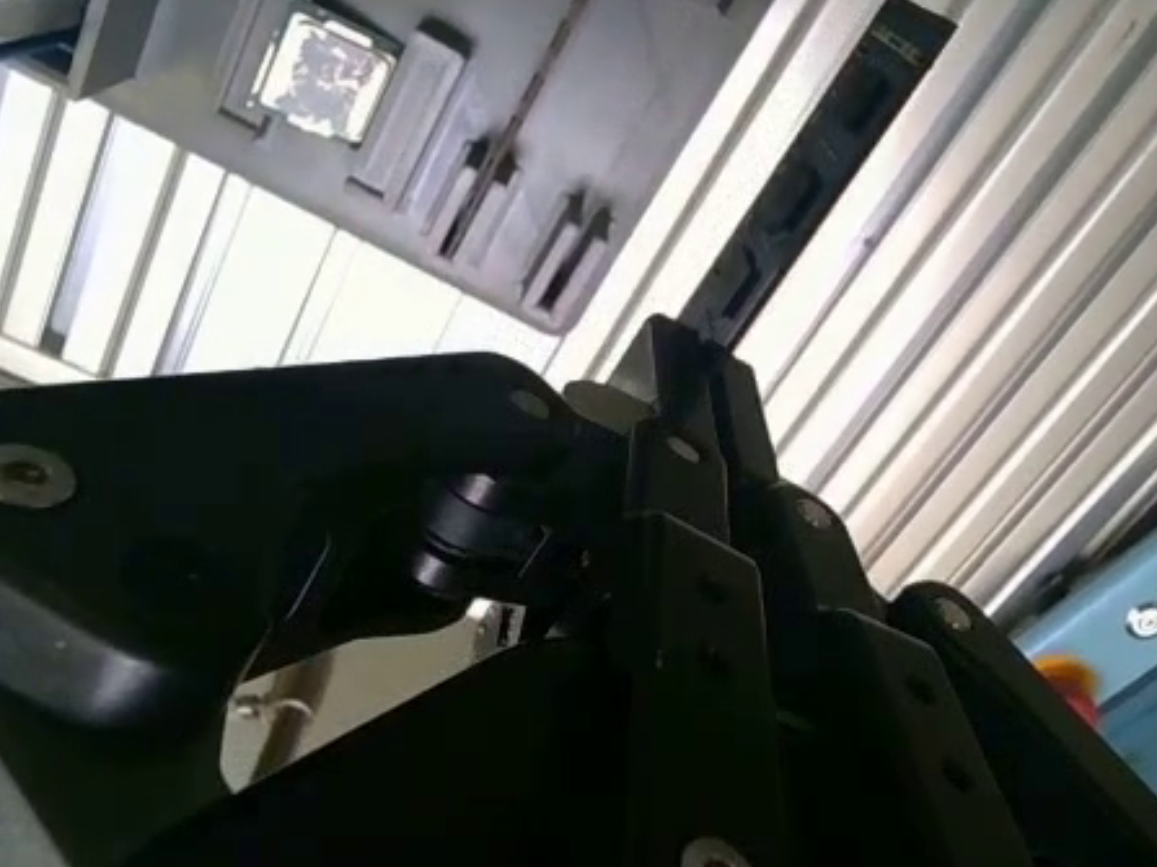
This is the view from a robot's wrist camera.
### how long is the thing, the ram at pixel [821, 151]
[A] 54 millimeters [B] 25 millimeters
A

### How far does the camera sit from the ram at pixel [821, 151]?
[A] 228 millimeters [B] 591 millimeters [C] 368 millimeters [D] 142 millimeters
D

